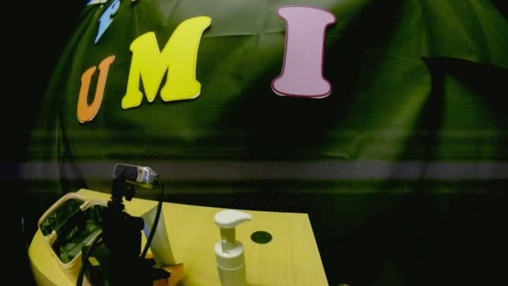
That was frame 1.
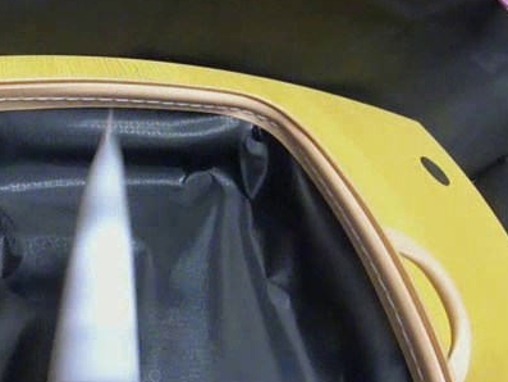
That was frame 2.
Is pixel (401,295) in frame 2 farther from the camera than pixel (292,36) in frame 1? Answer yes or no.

no

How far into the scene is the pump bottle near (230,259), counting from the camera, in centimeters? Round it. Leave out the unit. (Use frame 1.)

31

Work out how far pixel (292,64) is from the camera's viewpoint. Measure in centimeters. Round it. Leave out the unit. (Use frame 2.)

48

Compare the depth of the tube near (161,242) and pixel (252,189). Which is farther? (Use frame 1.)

pixel (252,189)

